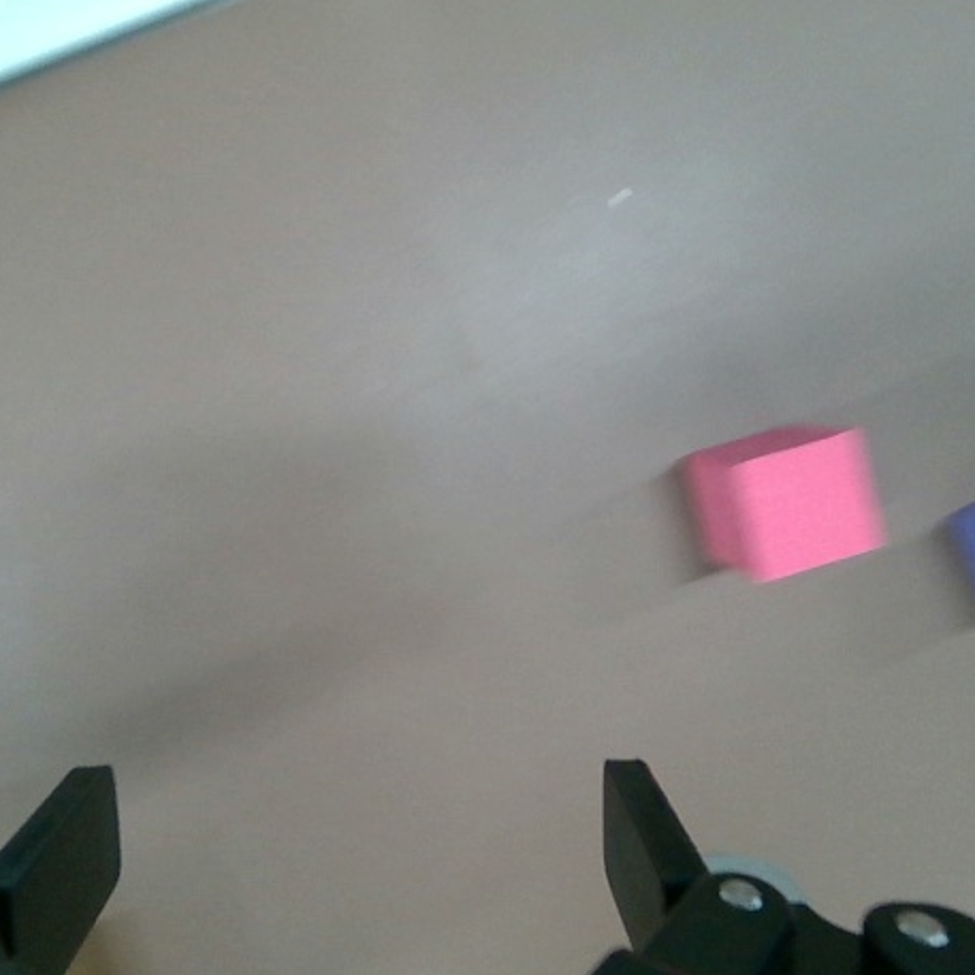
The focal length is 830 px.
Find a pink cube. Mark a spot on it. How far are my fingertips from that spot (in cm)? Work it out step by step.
Where the fingertips would meet: at (362, 777), depth ≈ 16.4 cm
Pink cube: at (781, 500), depth ≈ 38.6 cm
Ahead = object depth - fingertip depth = 38.6 - 16.4 = 22.2 cm
Right of the fingertips ≈ 18.2 cm
Down from the fingertips ≈ -4.9 cm
Straight-line distance = √(ahead² + right² + down²) = √(22.2² + 18.2² + (-4.9)²) = 29.1 cm
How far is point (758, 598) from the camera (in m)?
0.450
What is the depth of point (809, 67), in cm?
42.7
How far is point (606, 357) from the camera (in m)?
0.434
